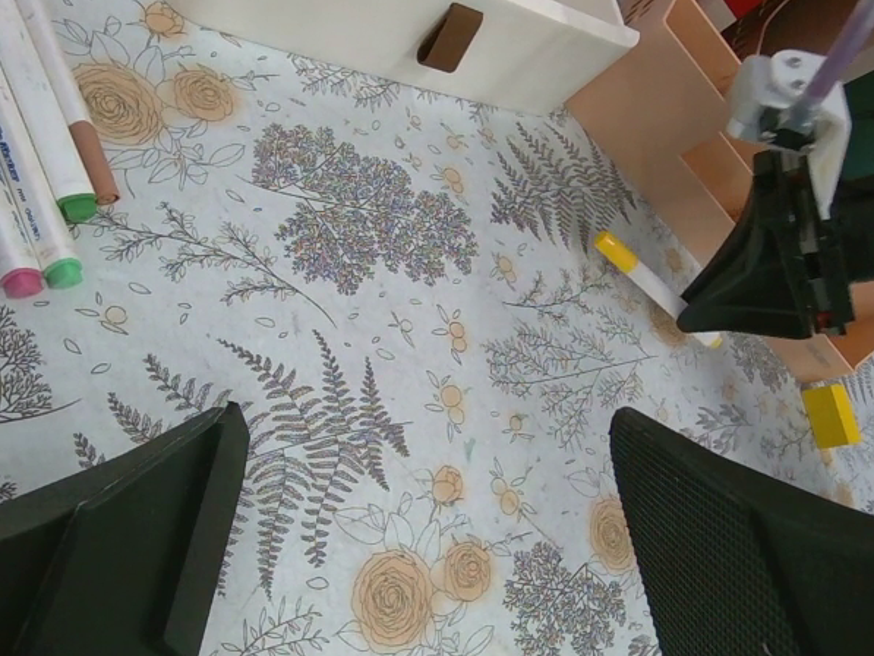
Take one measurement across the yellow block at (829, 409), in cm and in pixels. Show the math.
Real span ≈ 4.9 cm
Endpoints: (822, 386), (840, 445)
Span in the image = √((840 - 822)² + (445 - 386)²) = 62 px
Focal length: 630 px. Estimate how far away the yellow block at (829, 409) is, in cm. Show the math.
Depth = focal length · real span / span in the image = 630 · 4.9 / 62 = 49.8 cm
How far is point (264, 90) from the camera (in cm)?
30.7
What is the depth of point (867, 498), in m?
0.542
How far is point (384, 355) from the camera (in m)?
0.300
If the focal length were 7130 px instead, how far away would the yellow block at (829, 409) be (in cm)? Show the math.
Depth = focal length · real span / span in the image = 7130 · 4.9 / 62 = 563.5 cm
